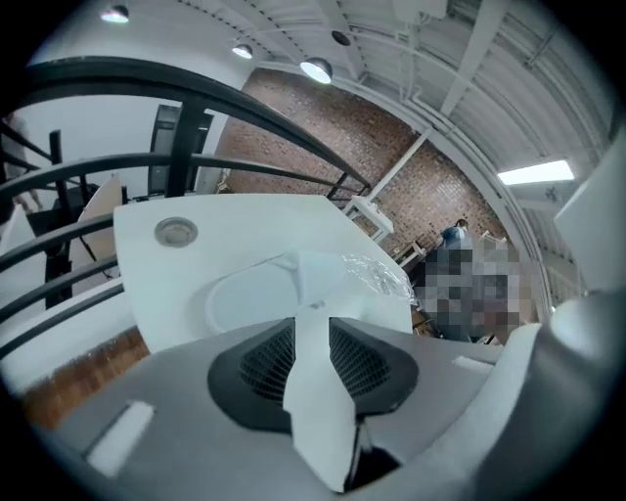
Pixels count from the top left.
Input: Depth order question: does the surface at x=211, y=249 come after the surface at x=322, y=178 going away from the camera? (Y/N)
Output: N
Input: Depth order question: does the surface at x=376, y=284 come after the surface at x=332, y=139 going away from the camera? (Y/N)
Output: N
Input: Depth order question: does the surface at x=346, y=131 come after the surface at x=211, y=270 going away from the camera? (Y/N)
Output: Y
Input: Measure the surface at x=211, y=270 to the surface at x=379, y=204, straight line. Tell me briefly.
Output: The distance is about 3.01 meters.
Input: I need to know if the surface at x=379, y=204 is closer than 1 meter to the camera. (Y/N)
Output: N
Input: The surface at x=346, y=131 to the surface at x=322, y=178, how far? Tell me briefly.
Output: Around 1.14 meters, point to point.
